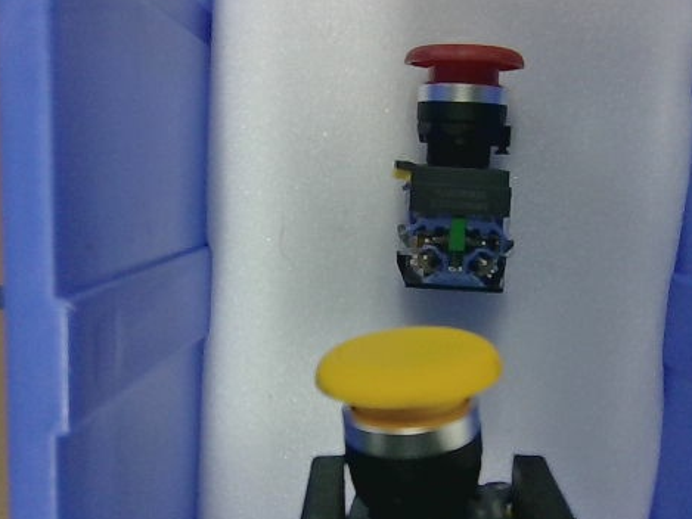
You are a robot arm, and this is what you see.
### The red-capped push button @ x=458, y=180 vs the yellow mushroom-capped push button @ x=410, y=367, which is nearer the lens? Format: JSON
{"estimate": "yellow mushroom-capped push button"}

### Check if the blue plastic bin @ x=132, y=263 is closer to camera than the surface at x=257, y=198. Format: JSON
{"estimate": true}

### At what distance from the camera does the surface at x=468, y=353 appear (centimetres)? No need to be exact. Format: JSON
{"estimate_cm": 14}

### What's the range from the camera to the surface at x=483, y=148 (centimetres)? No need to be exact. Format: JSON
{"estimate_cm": 22}

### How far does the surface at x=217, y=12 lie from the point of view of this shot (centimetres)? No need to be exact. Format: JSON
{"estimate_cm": 24}

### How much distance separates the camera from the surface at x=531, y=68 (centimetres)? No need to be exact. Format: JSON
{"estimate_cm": 24}

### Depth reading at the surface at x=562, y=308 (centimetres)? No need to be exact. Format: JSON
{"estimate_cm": 25}

